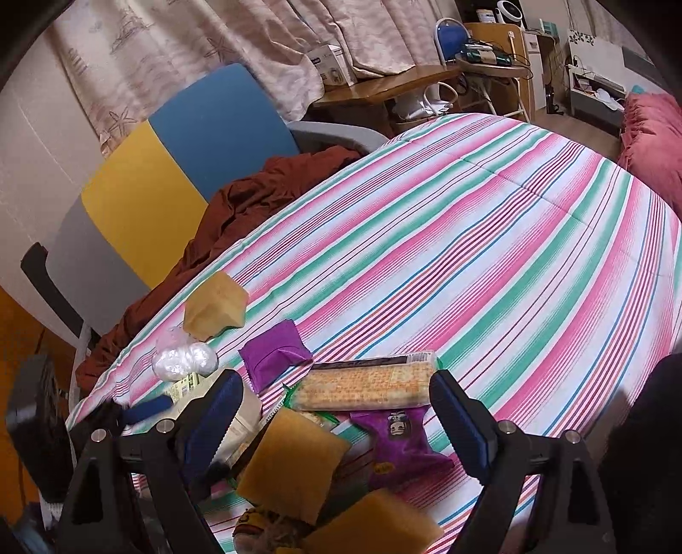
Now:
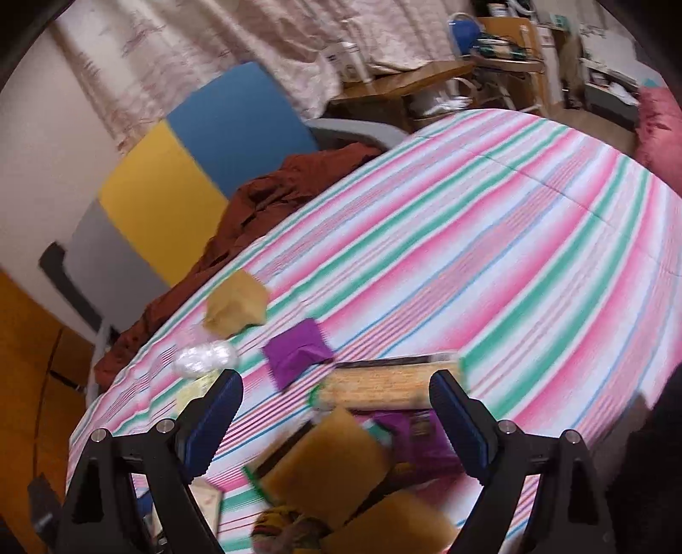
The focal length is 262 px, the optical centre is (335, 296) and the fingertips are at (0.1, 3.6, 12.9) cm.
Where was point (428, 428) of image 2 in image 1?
[404, 428]
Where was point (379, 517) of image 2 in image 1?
[359, 516]
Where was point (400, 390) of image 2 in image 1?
[377, 390]
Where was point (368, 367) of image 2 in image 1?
[345, 367]
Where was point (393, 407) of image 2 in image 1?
[370, 407]
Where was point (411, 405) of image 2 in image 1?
[389, 405]
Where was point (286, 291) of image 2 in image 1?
[265, 293]
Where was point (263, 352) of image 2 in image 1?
[241, 354]
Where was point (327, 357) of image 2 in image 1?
[305, 359]
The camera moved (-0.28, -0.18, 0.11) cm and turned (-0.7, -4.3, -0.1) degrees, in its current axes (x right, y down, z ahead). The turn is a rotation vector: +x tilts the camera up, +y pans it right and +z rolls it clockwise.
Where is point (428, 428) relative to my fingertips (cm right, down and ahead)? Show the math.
Match in image 1: (404, 428)
Lens distortion: too large to triangulate
Depth by eye ≈ 13.9 cm
Right of the camera ≈ 5.7 cm
Down from the camera ≈ 8.1 cm
From the fingertips = (right, down, depth) - fingertips = (5.7, 8.1, 13.9) - (0.1, 3.6, 12.9) = (5.6, 4.5, 1.0) cm
Is that point where the fingertips would close? no
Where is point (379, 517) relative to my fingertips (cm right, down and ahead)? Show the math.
Match in image 1: (359, 516)
Lens distortion: too large to triangulate
Depth by eye ≈ 11.3 cm
Right of the camera ≈ 2.6 cm
Down from the camera ≈ 13.1 cm
From the fingertips = (right, down, depth) - fingertips = (2.6, 13.1, 11.3) - (0.1, 3.6, 12.9) = (2.5, 9.5, -1.6) cm
Is that point where the fingertips would close? no
